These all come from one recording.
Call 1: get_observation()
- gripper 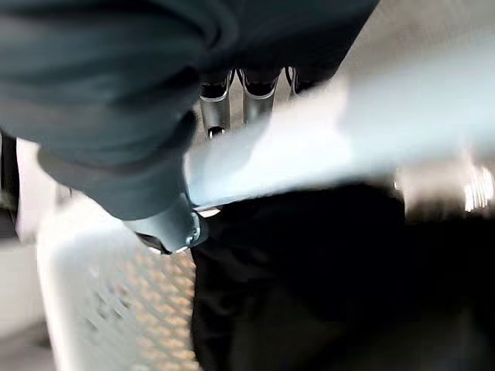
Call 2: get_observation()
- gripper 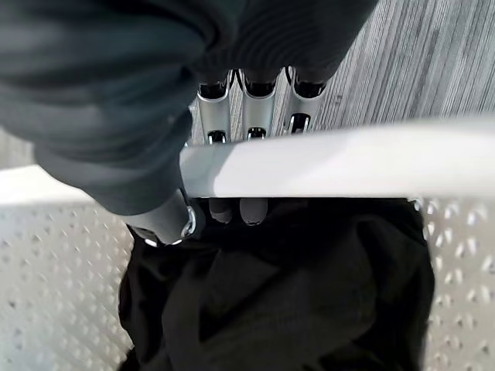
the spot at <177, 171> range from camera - 7cm
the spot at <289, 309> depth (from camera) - 13cm
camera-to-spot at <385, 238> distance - 14cm
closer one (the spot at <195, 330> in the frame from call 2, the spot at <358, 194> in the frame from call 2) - the spot at <358, 194> in the frame from call 2
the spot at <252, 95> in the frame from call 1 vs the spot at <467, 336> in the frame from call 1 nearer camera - the spot at <467, 336> in the frame from call 1
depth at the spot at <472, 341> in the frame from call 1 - 8cm
